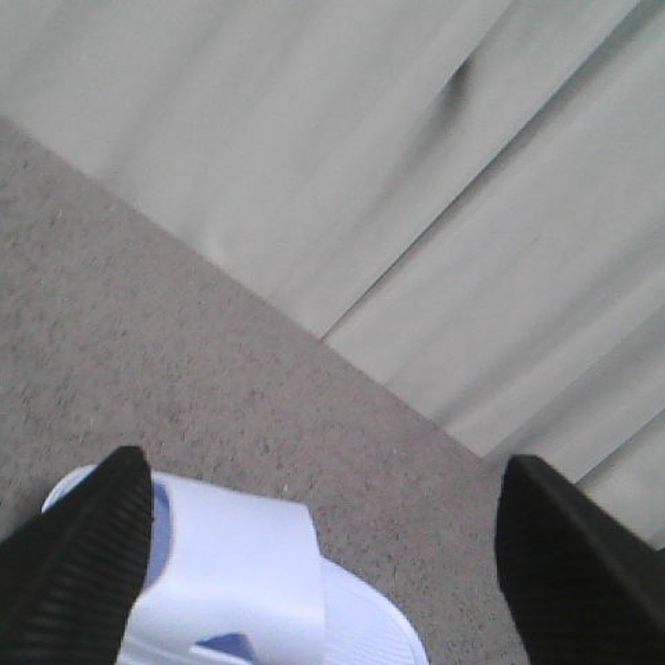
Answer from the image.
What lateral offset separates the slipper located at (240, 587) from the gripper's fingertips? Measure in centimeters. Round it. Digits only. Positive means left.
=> 4
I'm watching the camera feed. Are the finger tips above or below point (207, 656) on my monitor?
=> above
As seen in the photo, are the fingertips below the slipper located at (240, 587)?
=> no
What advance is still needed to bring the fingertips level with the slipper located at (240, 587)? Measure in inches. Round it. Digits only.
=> 5
